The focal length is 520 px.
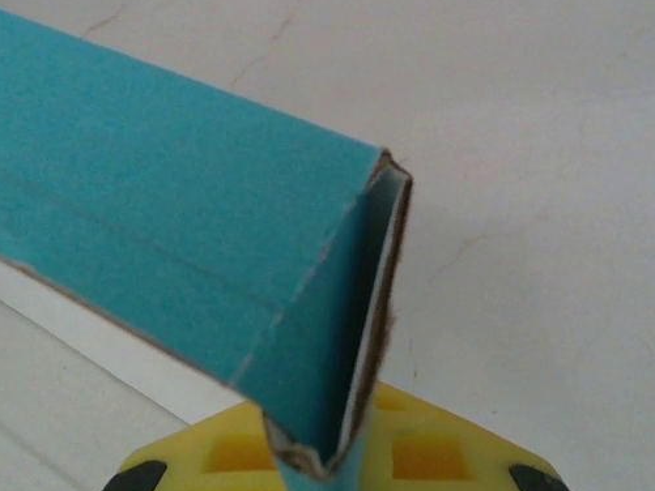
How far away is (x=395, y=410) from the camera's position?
0.260 feet

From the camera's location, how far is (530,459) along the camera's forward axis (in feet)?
0.218

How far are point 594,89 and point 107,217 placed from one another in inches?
10.41

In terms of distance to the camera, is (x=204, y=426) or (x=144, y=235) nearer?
(x=144, y=235)

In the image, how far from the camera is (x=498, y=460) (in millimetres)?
66

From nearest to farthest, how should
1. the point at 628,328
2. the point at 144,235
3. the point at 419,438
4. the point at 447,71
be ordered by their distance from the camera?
the point at 144,235
the point at 419,438
the point at 628,328
the point at 447,71

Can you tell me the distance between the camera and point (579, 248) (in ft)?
0.828

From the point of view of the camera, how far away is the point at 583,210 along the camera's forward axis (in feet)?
0.824

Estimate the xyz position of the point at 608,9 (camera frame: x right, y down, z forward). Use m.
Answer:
(0.138, -0.116, 0.245)

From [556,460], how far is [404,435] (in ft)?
0.744

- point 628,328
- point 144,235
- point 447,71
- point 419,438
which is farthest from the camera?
point 447,71

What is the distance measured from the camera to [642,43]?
241 millimetres

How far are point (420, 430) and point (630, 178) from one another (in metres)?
0.225

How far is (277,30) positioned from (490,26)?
0.399 feet

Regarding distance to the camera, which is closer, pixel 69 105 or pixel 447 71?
pixel 69 105

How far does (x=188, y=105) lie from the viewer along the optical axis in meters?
0.052

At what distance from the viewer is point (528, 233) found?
0.851ft

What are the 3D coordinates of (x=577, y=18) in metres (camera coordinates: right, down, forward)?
(0.125, -0.113, 0.250)

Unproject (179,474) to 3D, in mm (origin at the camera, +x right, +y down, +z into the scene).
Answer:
(-18, 27, 62)

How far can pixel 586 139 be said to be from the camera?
0.250 metres

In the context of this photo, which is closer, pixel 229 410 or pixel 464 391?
pixel 229 410

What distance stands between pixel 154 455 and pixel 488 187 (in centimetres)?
23.2

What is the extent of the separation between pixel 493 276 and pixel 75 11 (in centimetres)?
32.5
